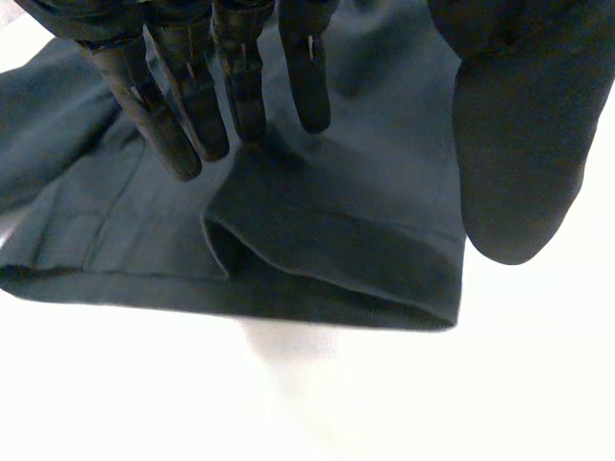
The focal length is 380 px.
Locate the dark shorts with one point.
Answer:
(317,241)

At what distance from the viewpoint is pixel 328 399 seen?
14.2 centimetres

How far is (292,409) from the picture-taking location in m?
0.143
